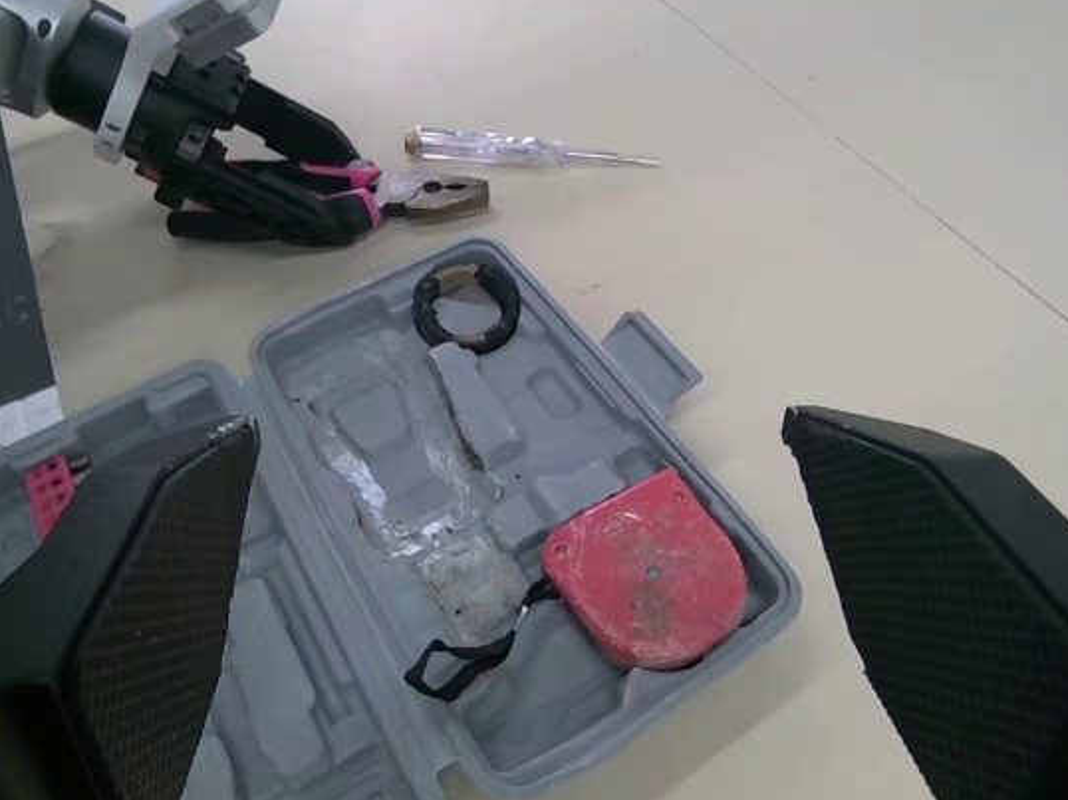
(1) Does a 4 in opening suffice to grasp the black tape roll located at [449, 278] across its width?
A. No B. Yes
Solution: B
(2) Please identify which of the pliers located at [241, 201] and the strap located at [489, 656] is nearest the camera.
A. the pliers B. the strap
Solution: B
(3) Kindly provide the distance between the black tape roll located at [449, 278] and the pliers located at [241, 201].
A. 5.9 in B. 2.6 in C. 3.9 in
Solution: C
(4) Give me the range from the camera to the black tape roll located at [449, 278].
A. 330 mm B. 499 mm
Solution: A
